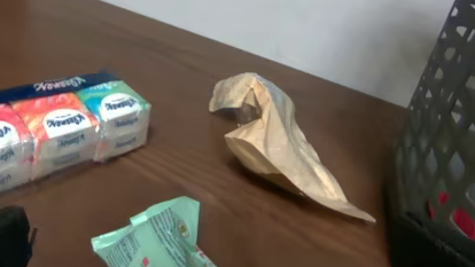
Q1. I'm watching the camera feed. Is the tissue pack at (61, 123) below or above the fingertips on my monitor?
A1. above

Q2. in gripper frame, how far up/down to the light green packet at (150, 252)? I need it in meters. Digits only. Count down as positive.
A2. 0.120

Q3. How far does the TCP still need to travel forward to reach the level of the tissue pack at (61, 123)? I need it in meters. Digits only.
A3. 0.184

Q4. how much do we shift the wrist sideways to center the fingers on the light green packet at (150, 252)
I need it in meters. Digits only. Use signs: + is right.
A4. -0.037

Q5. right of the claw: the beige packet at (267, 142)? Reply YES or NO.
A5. YES

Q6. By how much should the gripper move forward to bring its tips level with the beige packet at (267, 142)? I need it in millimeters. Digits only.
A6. 219

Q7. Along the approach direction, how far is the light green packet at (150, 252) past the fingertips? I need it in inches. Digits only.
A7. 3.8

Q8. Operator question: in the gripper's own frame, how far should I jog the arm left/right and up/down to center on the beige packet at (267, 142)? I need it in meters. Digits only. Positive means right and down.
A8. 0.053, 0.116

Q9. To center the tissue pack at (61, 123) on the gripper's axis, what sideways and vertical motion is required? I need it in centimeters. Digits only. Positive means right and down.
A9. -11.7, 7.6

